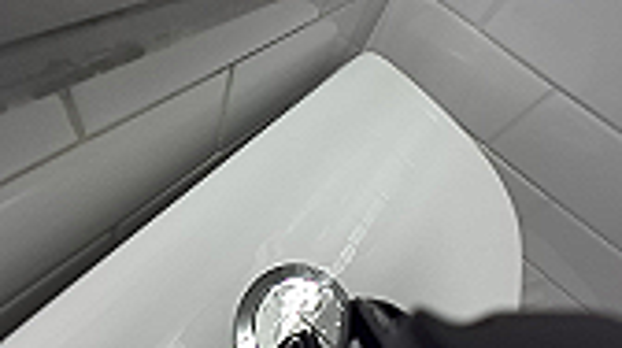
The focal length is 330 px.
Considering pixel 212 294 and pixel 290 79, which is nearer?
pixel 212 294

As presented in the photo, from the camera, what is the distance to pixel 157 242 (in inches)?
8.01

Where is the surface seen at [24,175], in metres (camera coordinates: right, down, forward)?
(-0.123, -0.003, 0.144)

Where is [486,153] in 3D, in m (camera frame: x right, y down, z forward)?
(0.191, -0.031, 0.349)

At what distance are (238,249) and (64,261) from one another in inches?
4.64

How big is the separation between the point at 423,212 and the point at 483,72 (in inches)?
6.28

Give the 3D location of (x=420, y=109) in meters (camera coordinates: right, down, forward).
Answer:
(0.108, -0.070, 0.314)

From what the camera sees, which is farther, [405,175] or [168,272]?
[405,175]

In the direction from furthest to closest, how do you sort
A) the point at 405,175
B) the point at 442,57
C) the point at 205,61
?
the point at 442,57 → the point at 405,175 → the point at 205,61

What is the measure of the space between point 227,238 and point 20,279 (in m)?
0.121

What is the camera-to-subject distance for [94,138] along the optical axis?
162mm

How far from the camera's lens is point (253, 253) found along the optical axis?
0.664ft

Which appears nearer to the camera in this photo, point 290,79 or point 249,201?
point 249,201

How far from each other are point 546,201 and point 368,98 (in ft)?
0.690

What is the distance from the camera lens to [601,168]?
11.32 inches

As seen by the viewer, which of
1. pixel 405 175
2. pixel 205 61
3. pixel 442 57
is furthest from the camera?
pixel 442 57

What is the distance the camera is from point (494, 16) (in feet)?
0.932

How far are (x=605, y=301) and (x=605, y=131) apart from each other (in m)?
0.196

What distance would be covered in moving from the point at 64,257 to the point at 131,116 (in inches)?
4.42

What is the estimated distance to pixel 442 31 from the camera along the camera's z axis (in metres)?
0.318

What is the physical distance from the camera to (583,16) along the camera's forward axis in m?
0.247

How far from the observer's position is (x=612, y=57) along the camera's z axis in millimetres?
248

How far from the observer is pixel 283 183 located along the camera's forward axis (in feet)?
0.775
